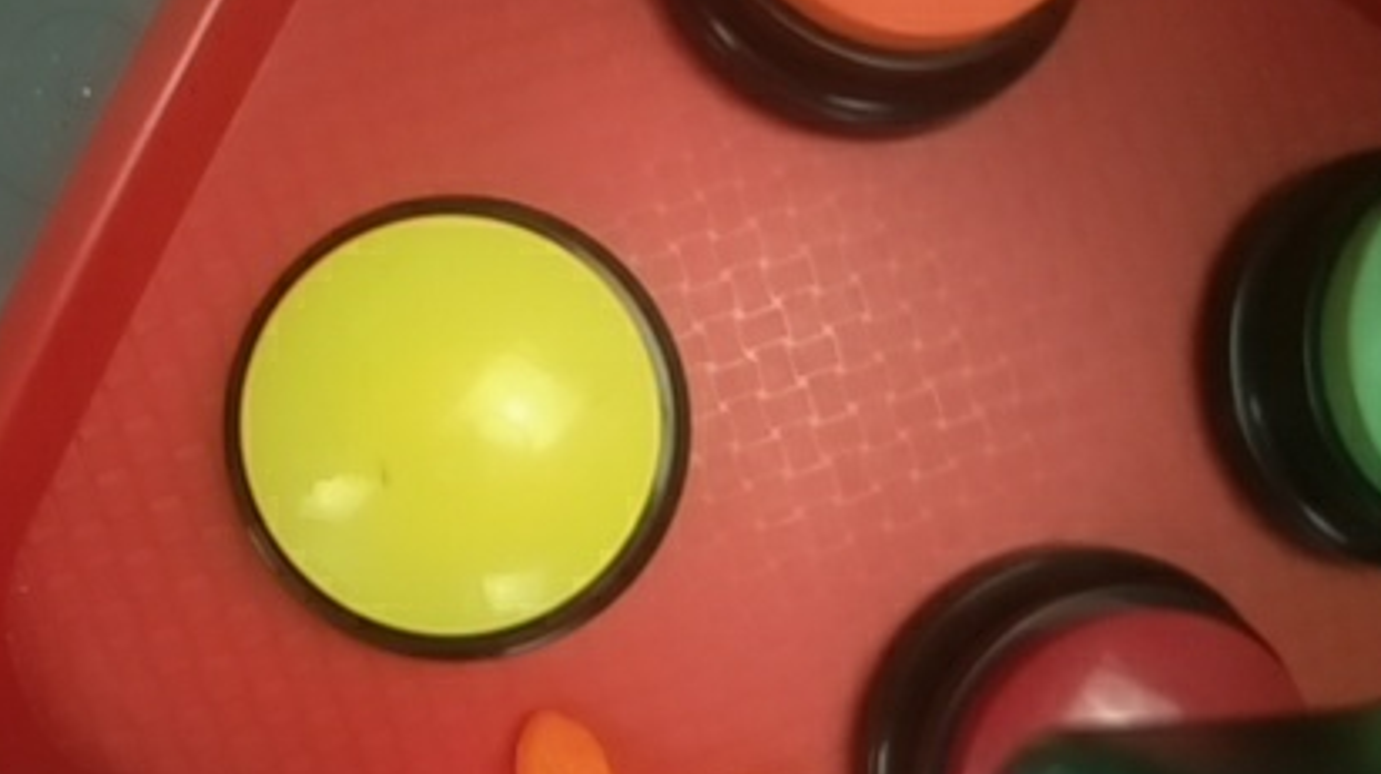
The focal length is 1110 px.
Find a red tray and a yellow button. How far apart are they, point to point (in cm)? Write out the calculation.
Red tray: at (92, 527), depth ≈ 21.1 cm
Yellow button: at (454, 420), depth ≈ 17.7 cm
Difference in the image plane ≈ 7.6 cm
Depth difference = 21.1 − 17.7 = 3.4 cm
Total distance = √(difference in the image plane² + depth difference²) = √(7.6² + 3.4²) = 8.3 cm
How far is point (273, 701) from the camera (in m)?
0.215
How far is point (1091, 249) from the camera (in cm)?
21.8
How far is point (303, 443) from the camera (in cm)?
17.8
